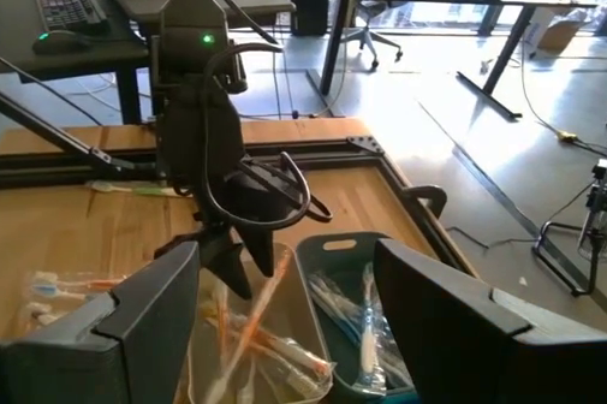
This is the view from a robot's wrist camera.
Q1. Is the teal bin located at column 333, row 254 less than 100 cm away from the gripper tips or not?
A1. yes

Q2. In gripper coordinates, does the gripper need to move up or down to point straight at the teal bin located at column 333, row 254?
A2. down

